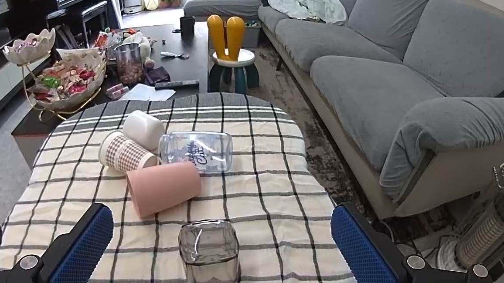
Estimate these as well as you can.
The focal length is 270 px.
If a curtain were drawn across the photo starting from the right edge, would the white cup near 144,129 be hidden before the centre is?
no
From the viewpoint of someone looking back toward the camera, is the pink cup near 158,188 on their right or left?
right
